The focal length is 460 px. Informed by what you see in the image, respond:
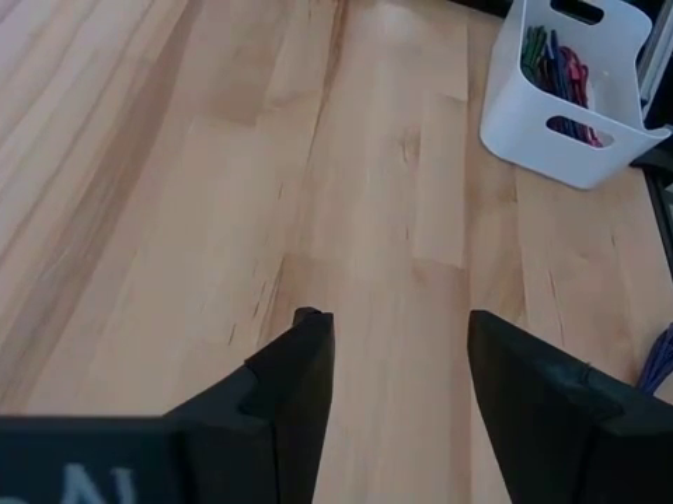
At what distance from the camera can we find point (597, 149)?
0.382 meters

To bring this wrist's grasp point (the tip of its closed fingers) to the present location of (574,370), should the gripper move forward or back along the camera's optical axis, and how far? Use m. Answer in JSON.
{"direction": "back", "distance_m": 0.037}

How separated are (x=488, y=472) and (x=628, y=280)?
21.8cm

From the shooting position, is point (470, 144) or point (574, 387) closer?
point (574, 387)

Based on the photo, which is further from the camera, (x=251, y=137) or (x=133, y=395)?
(x=251, y=137)

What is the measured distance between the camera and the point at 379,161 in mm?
383

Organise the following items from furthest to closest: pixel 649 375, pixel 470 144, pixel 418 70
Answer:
pixel 418 70, pixel 470 144, pixel 649 375

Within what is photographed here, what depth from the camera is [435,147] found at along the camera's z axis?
0.404 m

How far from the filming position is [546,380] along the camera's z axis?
0.069m

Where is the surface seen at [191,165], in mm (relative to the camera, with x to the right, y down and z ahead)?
(-107, -64, 345)

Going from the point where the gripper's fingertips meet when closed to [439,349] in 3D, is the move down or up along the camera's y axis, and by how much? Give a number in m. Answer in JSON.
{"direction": "down", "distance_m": 0.047}

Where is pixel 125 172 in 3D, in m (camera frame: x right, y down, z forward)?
(-0.149, -0.056, 0.332)

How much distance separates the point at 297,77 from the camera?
1.357 feet

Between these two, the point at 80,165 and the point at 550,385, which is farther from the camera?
the point at 80,165

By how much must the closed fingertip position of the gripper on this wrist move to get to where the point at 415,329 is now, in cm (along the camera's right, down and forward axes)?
(3.8, 3.4, 20.6)

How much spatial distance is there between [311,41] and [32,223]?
0.288 m

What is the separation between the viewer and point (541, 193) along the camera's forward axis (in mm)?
402

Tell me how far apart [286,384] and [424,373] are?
0.813 ft

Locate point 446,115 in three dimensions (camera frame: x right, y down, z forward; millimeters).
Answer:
(106, -131, 428)

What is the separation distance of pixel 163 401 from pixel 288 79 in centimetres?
28.6

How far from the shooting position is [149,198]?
1.069ft

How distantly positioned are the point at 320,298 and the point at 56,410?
0.161 metres

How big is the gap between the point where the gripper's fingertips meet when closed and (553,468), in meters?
0.046

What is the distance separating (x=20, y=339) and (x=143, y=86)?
0.214 metres

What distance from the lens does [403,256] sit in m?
0.341

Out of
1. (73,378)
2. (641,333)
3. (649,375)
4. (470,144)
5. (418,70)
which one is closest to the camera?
(73,378)

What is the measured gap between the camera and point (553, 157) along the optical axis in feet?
1.306
